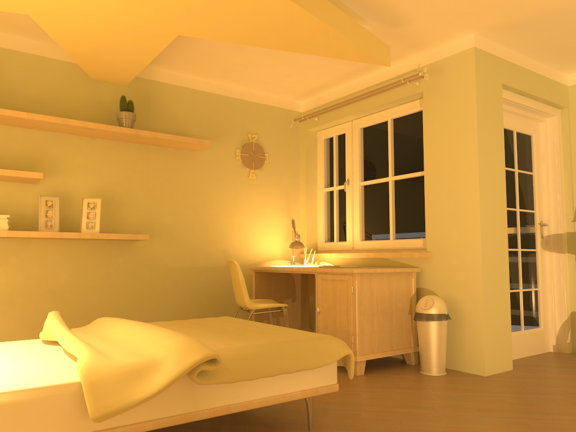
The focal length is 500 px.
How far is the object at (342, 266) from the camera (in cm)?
399.7
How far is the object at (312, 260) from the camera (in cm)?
468.3
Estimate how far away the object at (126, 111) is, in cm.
388.9
